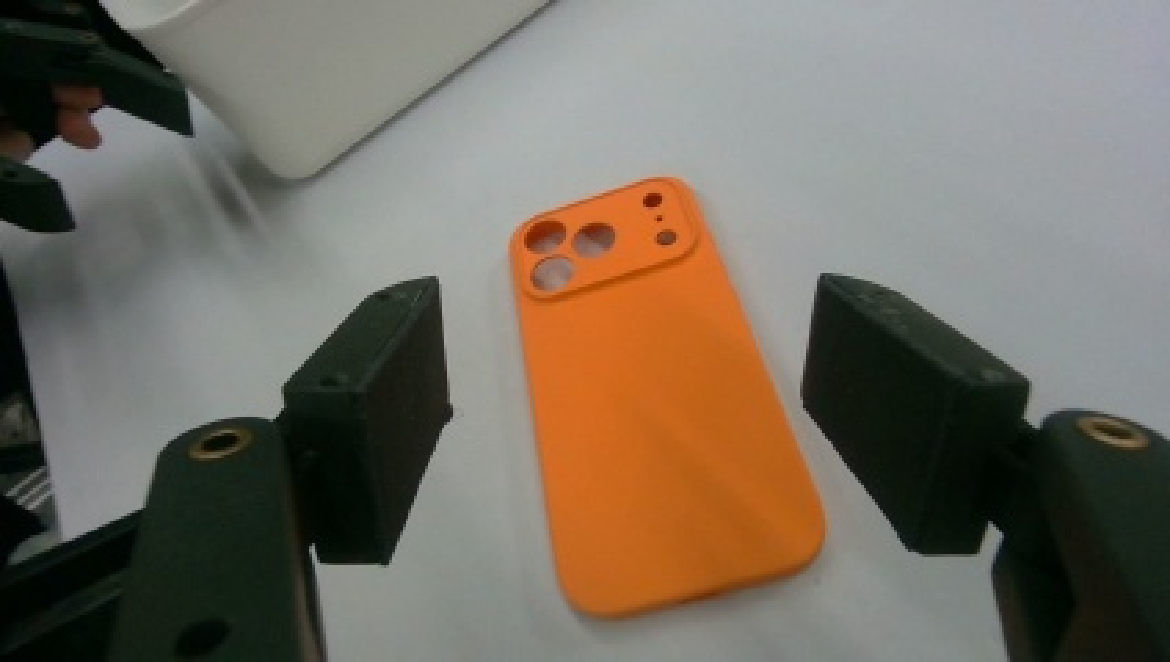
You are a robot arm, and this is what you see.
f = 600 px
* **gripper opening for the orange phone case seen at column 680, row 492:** 7.1 centimetres
